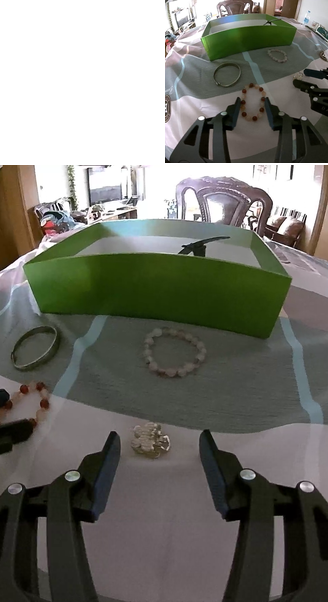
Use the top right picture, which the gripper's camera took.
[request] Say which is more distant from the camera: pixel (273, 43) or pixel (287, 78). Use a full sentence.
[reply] For pixel (273, 43) versus pixel (287, 78), the deeper object is pixel (273, 43).
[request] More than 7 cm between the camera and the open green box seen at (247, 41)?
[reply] Yes.
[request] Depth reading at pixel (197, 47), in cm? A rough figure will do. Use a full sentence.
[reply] The depth of pixel (197, 47) is 23 cm.
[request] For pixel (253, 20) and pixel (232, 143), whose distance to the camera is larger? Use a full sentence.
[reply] Of the pair pixel (253, 20) and pixel (232, 143), the one farther out is pixel (253, 20).
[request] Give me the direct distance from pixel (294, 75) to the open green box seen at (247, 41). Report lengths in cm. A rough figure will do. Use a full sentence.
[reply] The straight-line distance between pixel (294, 75) and the open green box seen at (247, 41) is 14 cm.
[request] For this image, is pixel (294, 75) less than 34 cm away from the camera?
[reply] Yes.
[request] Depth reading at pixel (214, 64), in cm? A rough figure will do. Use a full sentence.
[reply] The image puts pixel (214, 64) at a depth of 18 cm.
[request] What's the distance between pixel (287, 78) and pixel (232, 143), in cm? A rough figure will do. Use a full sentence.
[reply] The segment joining pixel (287, 78) and pixel (232, 143) has a length of 17 cm.
